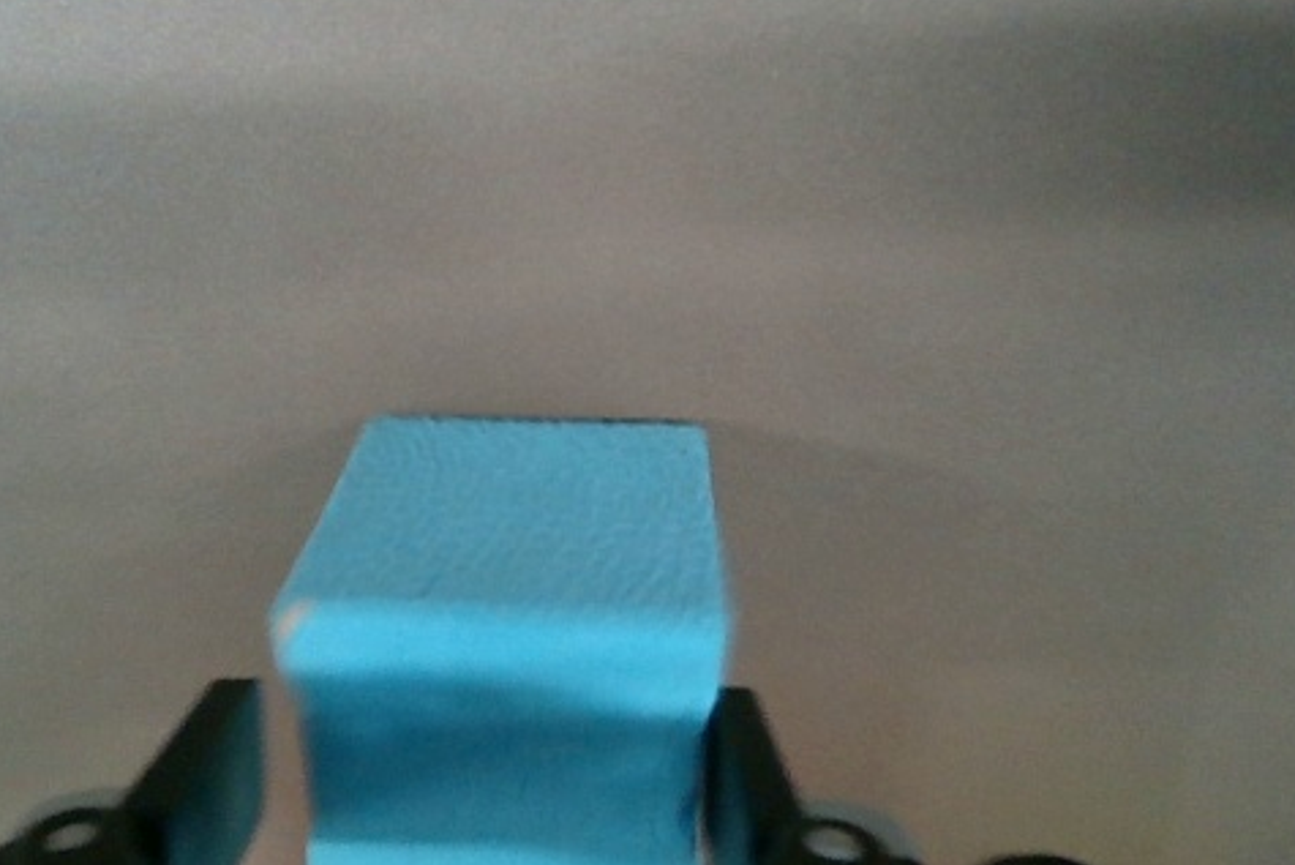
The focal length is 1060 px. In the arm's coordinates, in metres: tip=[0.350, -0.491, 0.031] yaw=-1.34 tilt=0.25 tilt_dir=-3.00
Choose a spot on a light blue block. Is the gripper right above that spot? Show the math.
Light blue block: at (500, 694)
Where the gripper would land: (482, 763)
Offset right in the picture ~ 0.005 m
Offset up in the picture ~ 0.027 m
Picture right, in the arm's axes = (cos(yaw), sin(yaw)) = (cos(-1.34), sin(-1.34)) = (0.229, -0.973)
Picture up, in the arm's axes = (-sin(yaw), cos(yaw)) = (0.973, 0.229)
Move = offset right * picture right + offset up * picture up = 0.005 * (0.229, -0.973) + 0.027 * (0.973, 0.229) = (0.027, 0.001) m
Target = tip + move = (0.350, -0.491) + (0.027, 0.001) = (0.377, -0.490) m
Distance to move = sqrt(0.027**2 + 0.001**2) = 0.027 m
Lined up (within 0.02 m)? 0.027 >= 0.02, so no
